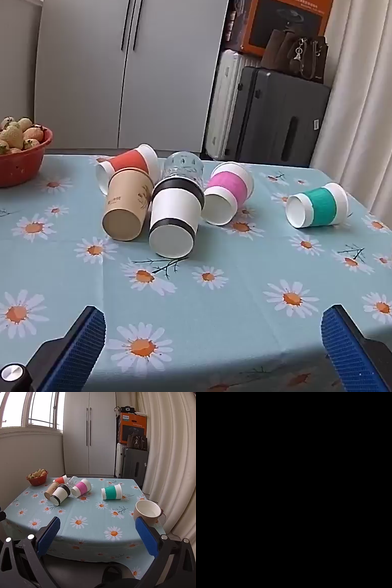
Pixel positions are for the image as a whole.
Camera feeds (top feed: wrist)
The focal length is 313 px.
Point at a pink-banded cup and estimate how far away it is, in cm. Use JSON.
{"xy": [228, 193], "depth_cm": 44.3}
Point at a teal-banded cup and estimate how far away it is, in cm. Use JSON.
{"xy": [317, 204], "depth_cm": 47.6}
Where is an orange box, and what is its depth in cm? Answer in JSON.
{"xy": [282, 9], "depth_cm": 122.2}
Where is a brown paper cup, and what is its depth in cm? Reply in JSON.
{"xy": [127, 206], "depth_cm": 36.7}
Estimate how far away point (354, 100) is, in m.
1.209
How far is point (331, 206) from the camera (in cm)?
48.4
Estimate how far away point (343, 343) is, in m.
0.091
